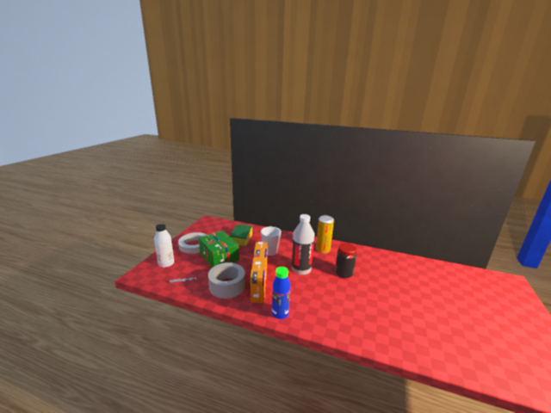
distance camera the cup located at <271, 239> about 1.016 metres
How far back from the lens is the can located at <325, 234>? about 1.038 metres
If you measured from the camera, would the bottle located at <164, 246> or the sponge located at <241, 234> be closer? the bottle
Tell me how far into the scene the point at <182, 249> sits, measured from the camera. about 1.058 metres
Can you tell if the point at <507, 268> is closer to the camera than the point at <196, 397>? Reply YES or NO. NO
is the point at <540, 384> behind the point at <498, 224> depth-wise
Reply YES or NO. NO
